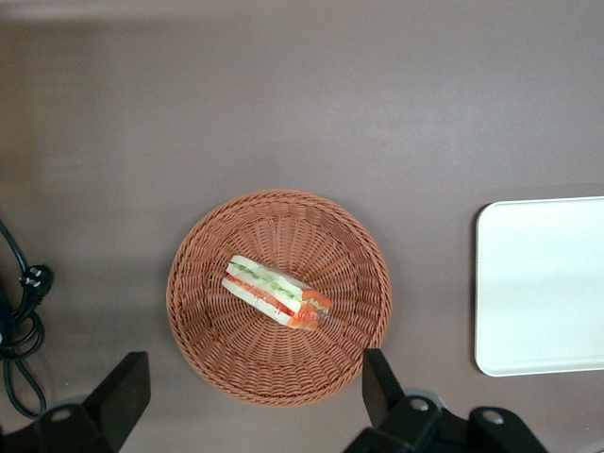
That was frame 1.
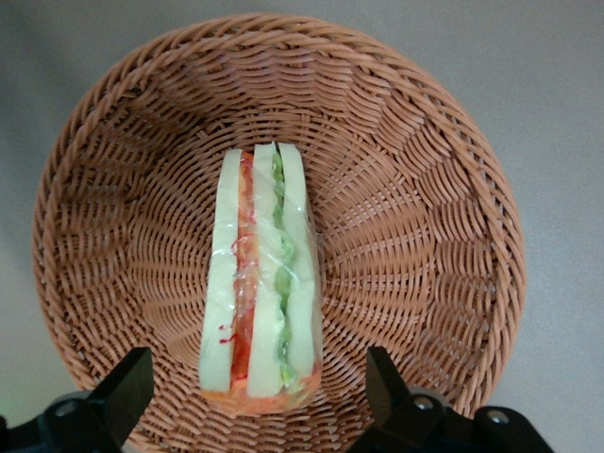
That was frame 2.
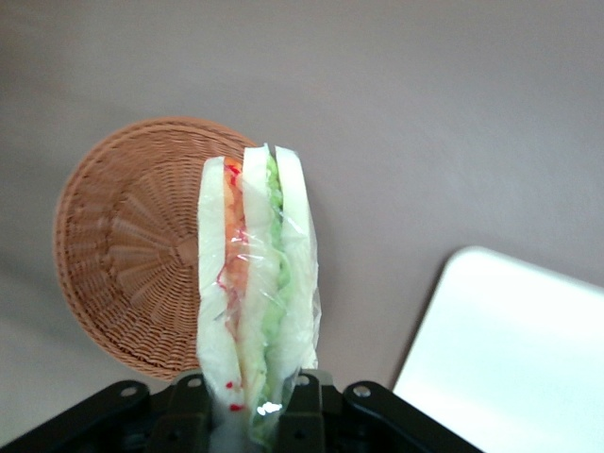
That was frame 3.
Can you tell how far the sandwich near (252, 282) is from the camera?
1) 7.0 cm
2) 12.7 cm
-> 2) 12.7 cm
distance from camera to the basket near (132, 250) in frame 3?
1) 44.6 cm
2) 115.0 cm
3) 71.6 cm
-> 1) 44.6 cm
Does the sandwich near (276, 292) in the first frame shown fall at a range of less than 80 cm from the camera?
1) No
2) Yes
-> 2) Yes
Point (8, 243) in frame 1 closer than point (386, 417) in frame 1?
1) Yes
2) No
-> 2) No
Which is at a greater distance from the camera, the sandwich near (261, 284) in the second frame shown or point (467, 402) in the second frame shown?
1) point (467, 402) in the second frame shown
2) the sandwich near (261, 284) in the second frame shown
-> 1) point (467, 402) in the second frame shown
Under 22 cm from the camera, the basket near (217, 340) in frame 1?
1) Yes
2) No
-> 2) No
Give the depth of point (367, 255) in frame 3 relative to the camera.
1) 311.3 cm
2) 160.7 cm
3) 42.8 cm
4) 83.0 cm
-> 3) 42.8 cm
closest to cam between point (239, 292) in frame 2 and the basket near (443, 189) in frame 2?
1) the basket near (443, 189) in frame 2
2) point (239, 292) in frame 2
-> 2) point (239, 292) in frame 2
